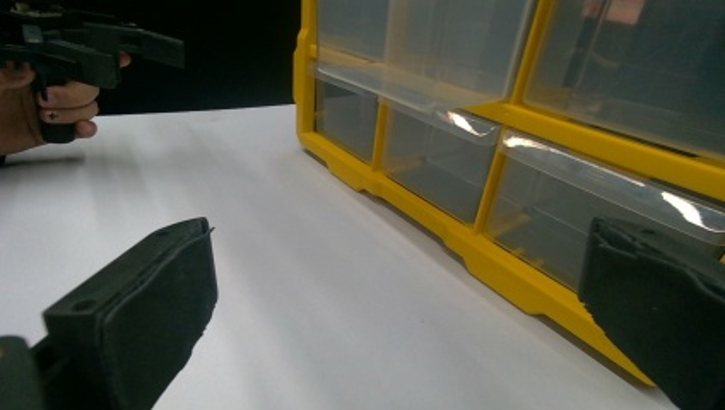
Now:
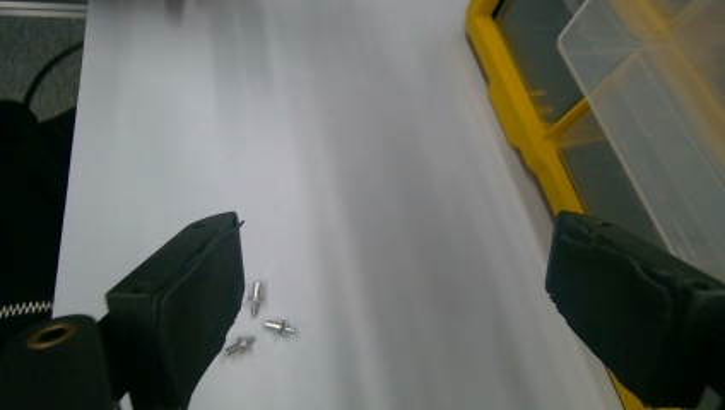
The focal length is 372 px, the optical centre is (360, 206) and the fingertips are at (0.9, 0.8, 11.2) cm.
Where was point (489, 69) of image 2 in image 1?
[323, 155]
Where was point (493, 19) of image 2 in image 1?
[315, 132]
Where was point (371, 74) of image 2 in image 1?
[234, 178]
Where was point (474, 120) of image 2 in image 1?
[324, 185]
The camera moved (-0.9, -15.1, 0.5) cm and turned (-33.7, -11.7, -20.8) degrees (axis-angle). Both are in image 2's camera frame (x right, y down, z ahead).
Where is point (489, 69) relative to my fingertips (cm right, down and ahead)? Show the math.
Same point in image 1: (323, 155)
Lens distortion: small
Corrected for the turn = (323, 155) rotated by (33.7, 11.7, 20.8) degrees = (478, -118)
Shift in y = -118 - 69 = -187 px
Pixels from centre = -118 - 206 = -324 px
Depth = (focal length · move down - pixels from centre · move ahead) / shift = (372 · (-15.1) - (-324) · 0.5) / (-187) = (-5617.2 - (-162)) / (-187) = -5455.2 / (-187) = 29.2 cm
Right of the camera = (x - centre x) · depth / focal length = (489 - 360) · 29.2 / 372 = 10.1 cm
Down from the camera = (y - centre y) · depth / focal length = (69 - 206) · 29.2 / 372 = -10.8 cm
Offset = (right, down, depth) - fingertips = (10.1, -10.8, 29.2) - (0.9, 0.8, 11.2) = (9.2, -11.6, 18.0) cm
Would closing now pinch that exact spot? no
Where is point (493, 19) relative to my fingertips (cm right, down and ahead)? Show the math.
Same point in image 1: (315, 132)
Lens distortion: small
Corrected for the turn = (315, 132) rotated by (33.7, 11.7, 20.8) degrees = (482, -162)
Shift in y = -162 - 19 = -181 px
Pixels from centre = -162 - 206 = -368 px
Depth = (focal length · move down - pixels from centre · move ahead) / shift = (372 · (-15.1) - (-368) · 0.5) / (-181) = (-5617.2 - (-184)) / (-181) = -5433.2 / (-181) = 30.0 cm
Right of the camera = (x - centre x) · depth / focal length = (493 - 360) · 30.0 / 372 = 10.7 cm
Down from the camera = (y - centre y) · depth / focal length = (19 - 206) · 30.0 / 372 = -15.1 cm
Offset = (right, down, depth) - fingertips = (10.7, -15.1, 30.0) - (0.9, 0.8, 11.2) = (9.8, -15.9, 18.8) cm
Would closing now pinch that exact spot? no
